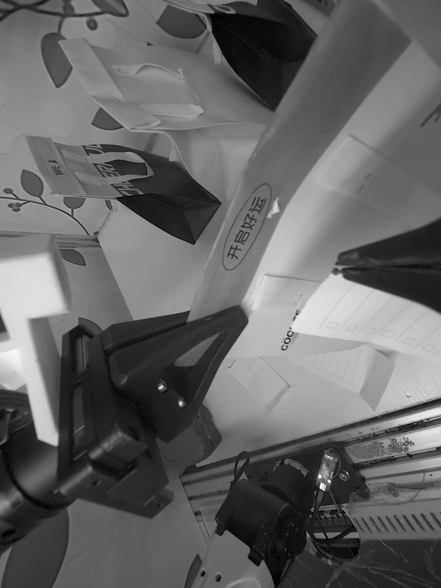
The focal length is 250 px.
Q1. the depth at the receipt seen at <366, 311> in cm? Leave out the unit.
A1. 12.9

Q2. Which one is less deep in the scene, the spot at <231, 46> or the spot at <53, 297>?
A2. spot at <53, 297>

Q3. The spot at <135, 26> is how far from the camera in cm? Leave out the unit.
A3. 41.4

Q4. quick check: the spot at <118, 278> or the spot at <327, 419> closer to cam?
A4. spot at <327, 419>

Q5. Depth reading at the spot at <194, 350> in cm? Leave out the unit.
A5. 16.5

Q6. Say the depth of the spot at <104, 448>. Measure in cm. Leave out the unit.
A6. 11.7

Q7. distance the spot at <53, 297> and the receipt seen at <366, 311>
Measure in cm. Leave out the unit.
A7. 14.2

